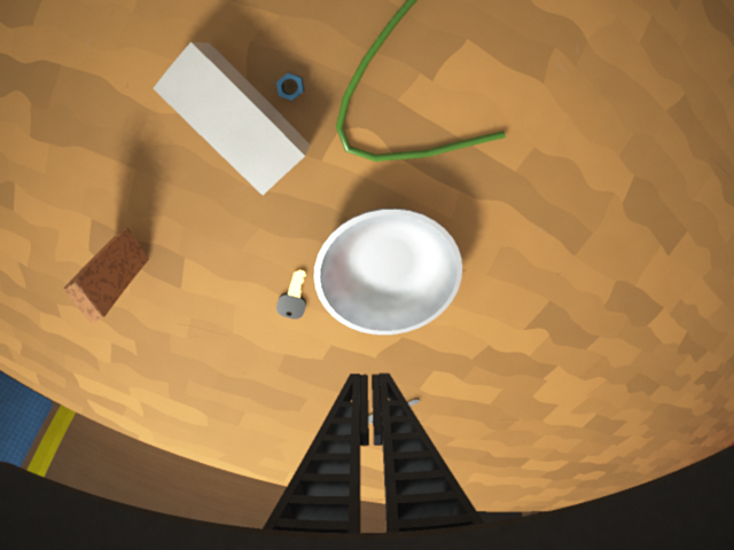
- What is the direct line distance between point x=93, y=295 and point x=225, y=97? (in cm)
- Around 12.9 centimeters.
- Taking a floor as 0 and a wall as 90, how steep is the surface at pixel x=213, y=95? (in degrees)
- Around 0 deg.
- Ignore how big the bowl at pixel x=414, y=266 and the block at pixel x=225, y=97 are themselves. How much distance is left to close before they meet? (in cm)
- Around 4.1 centimeters.
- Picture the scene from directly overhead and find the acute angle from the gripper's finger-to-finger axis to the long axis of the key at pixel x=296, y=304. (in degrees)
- Around 69 deg.
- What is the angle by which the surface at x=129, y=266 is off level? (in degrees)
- Around 90 deg.
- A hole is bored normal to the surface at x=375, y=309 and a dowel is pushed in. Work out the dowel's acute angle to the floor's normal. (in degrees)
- Around 46 deg.
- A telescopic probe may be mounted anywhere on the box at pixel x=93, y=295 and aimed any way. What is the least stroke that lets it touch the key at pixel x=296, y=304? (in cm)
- Around 9.6 centimeters.
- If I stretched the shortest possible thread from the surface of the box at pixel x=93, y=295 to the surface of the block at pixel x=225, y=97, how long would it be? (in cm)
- Around 9.6 centimeters.
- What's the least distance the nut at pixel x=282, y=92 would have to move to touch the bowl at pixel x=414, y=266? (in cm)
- Around 7.0 centimeters.
